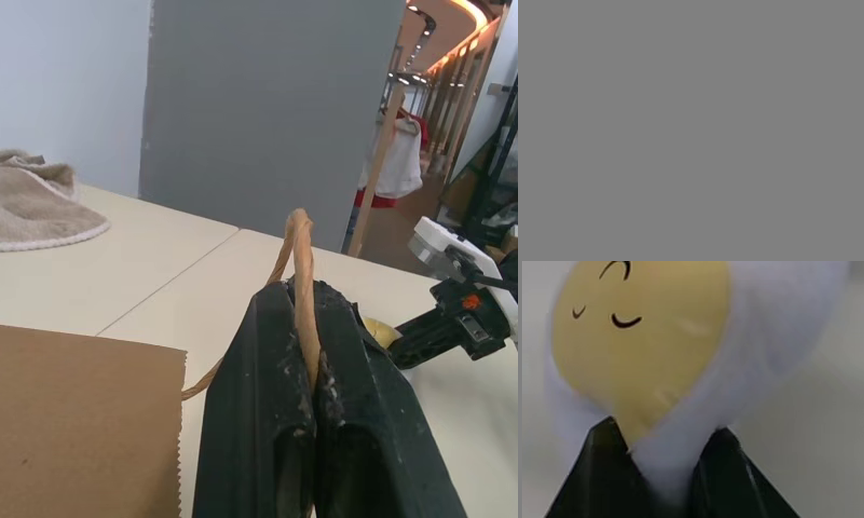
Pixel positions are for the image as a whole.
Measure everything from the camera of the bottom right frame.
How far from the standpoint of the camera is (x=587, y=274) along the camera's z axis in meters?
0.091

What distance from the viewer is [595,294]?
0.086m

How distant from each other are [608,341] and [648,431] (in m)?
0.017

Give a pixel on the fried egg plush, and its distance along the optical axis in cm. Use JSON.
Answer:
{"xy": [698, 317], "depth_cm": 7.2}

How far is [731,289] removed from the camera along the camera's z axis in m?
0.073

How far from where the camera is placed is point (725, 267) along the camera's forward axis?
73 millimetres

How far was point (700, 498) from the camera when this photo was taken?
6.7 centimetres

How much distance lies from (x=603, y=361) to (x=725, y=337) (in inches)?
0.82

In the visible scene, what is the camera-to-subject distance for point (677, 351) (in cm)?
7.3

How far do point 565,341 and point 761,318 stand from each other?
0.037 meters

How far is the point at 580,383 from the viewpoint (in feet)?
0.283

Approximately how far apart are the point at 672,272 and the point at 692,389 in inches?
0.70

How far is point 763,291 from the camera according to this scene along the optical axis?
0.246 feet

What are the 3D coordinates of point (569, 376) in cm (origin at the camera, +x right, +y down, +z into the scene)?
(-2.3, -0.2, 9.0)

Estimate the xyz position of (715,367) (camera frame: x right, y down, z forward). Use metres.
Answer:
(0.003, -0.003, 0.073)
